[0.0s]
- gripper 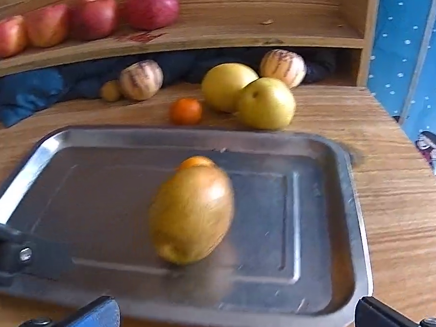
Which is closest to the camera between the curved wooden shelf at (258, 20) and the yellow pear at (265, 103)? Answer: The yellow pear.
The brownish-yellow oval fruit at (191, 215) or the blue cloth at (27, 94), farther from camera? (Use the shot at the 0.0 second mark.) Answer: The blue cloth is farther.
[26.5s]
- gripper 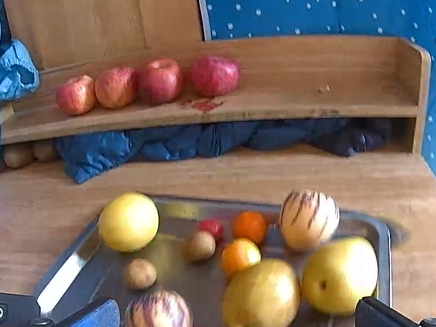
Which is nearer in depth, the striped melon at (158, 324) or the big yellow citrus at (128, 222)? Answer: The closer one is the striped melon.
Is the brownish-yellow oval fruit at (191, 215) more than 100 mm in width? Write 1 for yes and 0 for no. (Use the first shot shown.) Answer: 0
